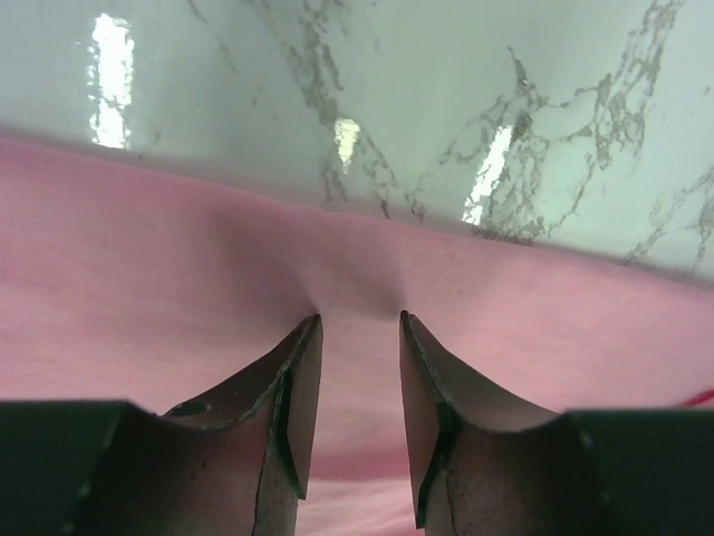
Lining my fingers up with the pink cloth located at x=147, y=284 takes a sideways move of 62 millimetres left.
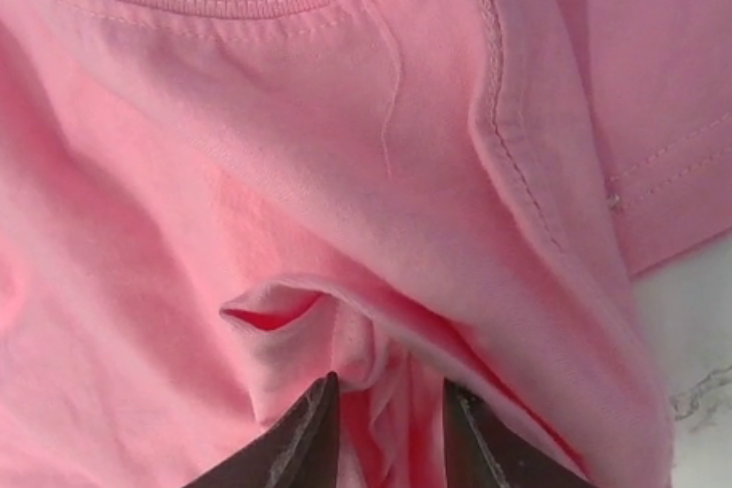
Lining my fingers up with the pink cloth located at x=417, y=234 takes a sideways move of 6 millimetres right.
